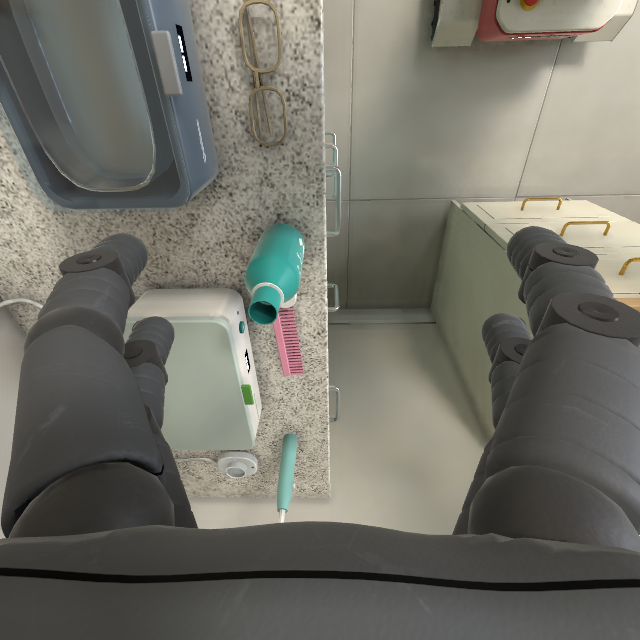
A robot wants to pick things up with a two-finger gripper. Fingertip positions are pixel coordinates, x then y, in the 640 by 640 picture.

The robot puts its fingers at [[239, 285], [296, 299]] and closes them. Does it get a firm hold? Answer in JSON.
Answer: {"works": true}

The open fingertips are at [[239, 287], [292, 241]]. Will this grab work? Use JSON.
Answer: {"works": false, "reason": "slips"}

